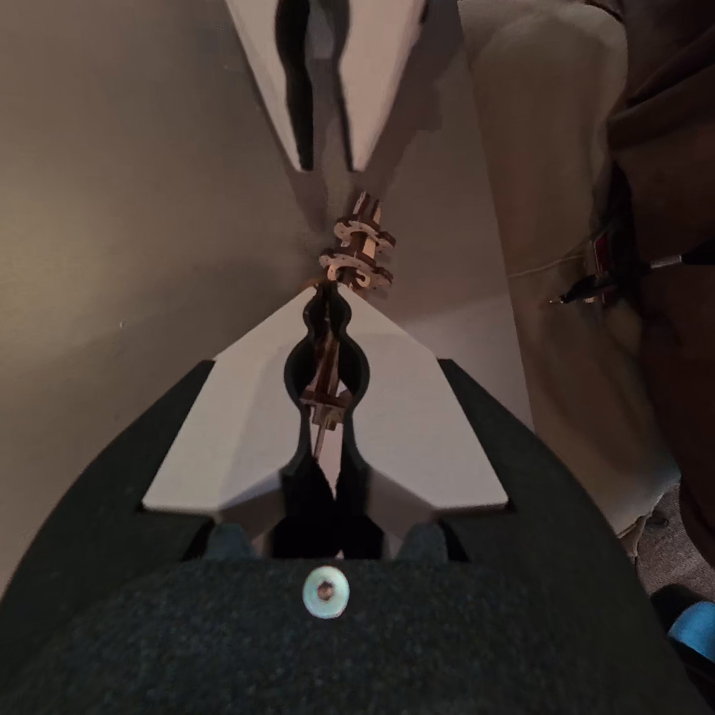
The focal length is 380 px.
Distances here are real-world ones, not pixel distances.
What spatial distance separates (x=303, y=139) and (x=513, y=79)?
25.6 cm

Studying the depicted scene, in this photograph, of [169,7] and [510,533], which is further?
[169,7]

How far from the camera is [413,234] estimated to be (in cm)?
20.3

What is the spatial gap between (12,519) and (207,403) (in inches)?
4.98

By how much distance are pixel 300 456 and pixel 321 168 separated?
0.156 meters

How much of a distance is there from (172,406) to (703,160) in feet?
1.063

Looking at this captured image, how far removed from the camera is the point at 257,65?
11.2 cm

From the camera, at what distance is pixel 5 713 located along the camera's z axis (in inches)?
1.61

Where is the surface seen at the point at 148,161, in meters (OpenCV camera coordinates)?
(-0.090, -0.085, 0.150)

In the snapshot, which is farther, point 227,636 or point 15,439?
point 15,439

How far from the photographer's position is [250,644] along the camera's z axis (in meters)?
0.047

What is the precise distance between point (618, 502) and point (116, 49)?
0.455 m

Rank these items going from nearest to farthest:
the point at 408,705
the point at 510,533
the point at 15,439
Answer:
the point at 408,705 → the point at 510,533 → the point at 15,439

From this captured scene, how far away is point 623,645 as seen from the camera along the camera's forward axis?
0.178 ft

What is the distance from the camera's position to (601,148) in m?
0.315

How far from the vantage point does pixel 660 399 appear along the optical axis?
321 millimetres

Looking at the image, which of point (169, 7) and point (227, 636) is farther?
point (169, 7)

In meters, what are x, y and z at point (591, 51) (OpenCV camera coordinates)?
(0.190, -0.254, 0.306)

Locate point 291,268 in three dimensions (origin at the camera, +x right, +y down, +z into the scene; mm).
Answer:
(-33, -45, 178)

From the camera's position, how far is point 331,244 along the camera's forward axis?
0.608ft

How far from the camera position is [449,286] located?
8.42 inches

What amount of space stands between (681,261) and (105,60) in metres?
0.346

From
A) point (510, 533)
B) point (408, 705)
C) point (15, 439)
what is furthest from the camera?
point (15, 439)
